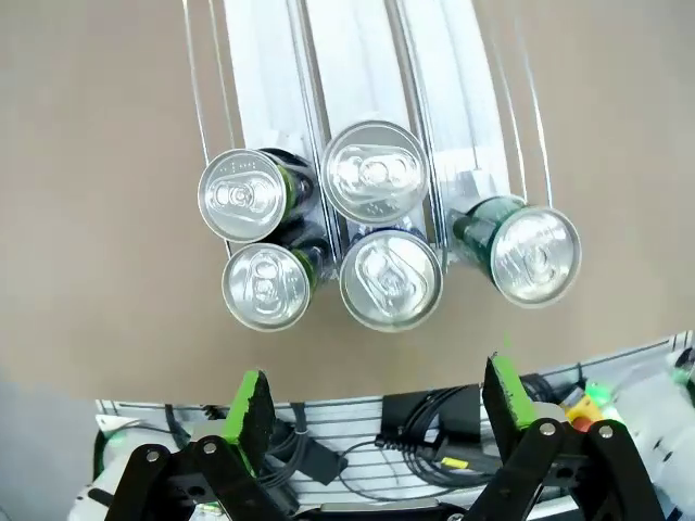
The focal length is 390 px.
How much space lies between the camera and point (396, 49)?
0.290 meters

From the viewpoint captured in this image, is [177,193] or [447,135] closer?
[447,135]

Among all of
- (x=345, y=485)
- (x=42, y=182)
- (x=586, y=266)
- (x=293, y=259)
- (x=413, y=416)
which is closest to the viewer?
(x=293, y=259)

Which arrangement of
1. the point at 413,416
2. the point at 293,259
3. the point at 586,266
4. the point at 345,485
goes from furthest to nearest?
the point at 345,485, the point at 413,416, the point at 586,266, the point at 293,259

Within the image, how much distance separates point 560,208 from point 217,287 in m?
0.323

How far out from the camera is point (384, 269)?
7.46 inches

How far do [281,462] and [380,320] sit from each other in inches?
18.15

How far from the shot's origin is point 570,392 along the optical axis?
0.507m

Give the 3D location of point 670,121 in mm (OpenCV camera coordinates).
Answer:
(329, -147, 281)

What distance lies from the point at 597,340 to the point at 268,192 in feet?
1.136

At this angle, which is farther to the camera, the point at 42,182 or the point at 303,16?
the point at 42,182

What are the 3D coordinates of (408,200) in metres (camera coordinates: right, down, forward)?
(0.030, -0.031, 0.184)

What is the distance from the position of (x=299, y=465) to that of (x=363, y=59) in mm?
530

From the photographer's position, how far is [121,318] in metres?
0.374

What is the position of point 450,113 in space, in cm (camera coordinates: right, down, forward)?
(8.4, -12.4, 29.8)

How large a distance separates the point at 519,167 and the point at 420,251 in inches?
7.15

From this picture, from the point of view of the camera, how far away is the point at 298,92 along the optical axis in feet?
0.996

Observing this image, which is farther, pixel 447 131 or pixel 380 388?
pixel 380 388

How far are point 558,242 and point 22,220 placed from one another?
0.538 meters

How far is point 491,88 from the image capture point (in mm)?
291

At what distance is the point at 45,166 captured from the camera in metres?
0.342

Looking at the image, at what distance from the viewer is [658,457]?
35.7 centimetres

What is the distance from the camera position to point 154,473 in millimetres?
86
